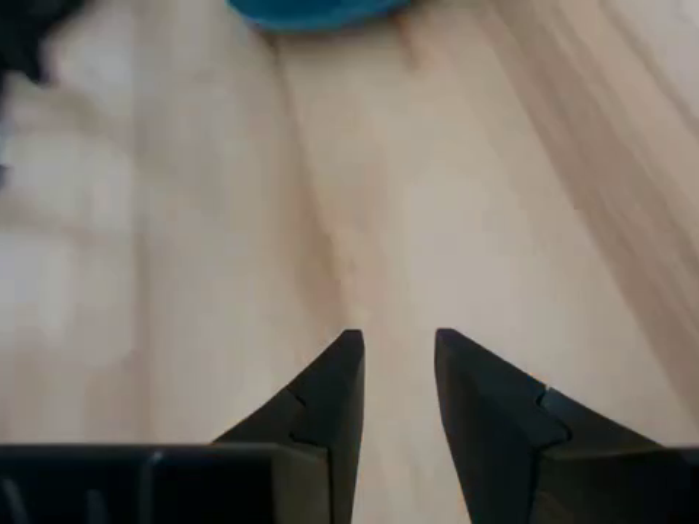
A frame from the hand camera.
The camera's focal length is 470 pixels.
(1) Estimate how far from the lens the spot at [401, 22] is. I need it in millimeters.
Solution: 265mm.
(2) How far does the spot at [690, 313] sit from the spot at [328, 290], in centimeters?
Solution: 14.5cm.
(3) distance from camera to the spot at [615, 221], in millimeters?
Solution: 176mm.
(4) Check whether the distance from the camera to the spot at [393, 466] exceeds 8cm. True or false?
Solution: True.
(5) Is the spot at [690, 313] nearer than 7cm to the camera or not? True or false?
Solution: False.
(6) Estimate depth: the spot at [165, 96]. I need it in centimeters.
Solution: 35.9cm.
